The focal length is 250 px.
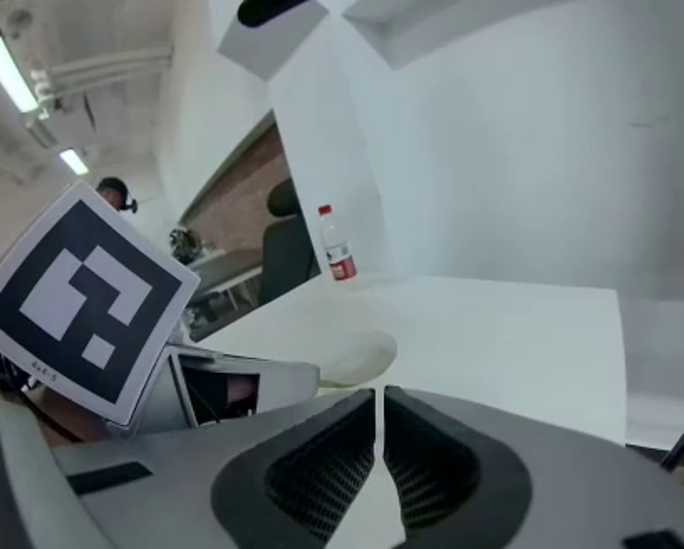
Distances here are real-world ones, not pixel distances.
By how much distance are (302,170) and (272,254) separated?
55.7cm

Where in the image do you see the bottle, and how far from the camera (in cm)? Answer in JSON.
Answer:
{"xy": [332, 247], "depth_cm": 60.2}

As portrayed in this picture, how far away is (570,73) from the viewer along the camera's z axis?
0.294 m

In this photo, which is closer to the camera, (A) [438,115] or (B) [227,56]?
(A) [438,115]

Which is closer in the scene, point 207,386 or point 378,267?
point 207,386

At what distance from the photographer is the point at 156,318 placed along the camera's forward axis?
9.1 cm

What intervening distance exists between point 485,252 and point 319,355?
50.8cm

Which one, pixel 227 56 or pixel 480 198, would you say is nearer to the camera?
pixel 480 198

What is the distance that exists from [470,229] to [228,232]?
2198 millimetres

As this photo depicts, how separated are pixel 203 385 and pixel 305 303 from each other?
1.735 feet

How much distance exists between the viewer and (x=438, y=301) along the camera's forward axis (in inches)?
18.20

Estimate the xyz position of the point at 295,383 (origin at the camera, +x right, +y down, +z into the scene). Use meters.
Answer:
(-0.032, 0.072, 0.164)

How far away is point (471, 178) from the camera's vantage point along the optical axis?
22.24 inches

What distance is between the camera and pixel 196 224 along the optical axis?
10.598ft

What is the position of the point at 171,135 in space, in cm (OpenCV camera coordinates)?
(-184.8, -143.8, 227.3)

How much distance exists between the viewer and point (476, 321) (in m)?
0.366

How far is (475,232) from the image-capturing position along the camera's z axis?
0.618 m

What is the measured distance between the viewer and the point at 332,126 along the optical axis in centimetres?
60.4
